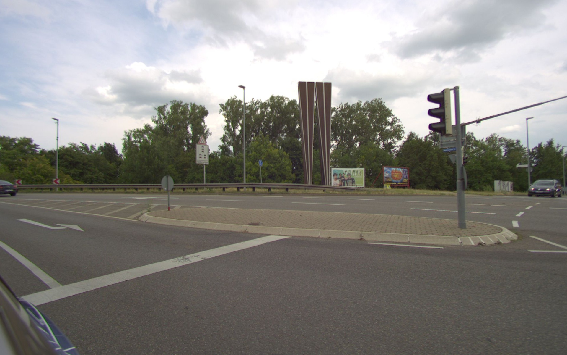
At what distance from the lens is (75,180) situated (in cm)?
5238

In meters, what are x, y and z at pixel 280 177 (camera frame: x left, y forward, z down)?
(-0.43, 68.74, 0.16)

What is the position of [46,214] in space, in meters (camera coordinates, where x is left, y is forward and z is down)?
(9.73, 12.32, 1.53)

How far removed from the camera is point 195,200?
1826 centimetres

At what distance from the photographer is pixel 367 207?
13.5 m

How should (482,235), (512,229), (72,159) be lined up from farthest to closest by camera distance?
1. (72,159)
2. (512,229)
3. (482,235)

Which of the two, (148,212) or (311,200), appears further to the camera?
(311,200)

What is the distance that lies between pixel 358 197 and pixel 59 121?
35710 millimetres

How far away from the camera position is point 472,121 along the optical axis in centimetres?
2161

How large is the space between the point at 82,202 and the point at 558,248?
21397 mm

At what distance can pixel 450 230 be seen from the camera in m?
6.86

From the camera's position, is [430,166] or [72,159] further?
[430,166]

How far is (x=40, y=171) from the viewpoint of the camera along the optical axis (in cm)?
4166

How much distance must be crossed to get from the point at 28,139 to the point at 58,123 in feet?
85.0

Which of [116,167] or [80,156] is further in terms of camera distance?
[116,167]

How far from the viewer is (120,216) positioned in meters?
11.0

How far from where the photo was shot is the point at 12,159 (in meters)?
47.1

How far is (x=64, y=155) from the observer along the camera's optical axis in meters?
52.9

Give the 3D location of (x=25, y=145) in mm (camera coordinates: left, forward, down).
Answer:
(44840, 52115, -5270)

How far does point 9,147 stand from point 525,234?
66.5m

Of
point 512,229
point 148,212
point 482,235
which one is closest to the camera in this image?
point 482,235

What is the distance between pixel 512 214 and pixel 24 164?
6031cm

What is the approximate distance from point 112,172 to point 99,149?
10780mm
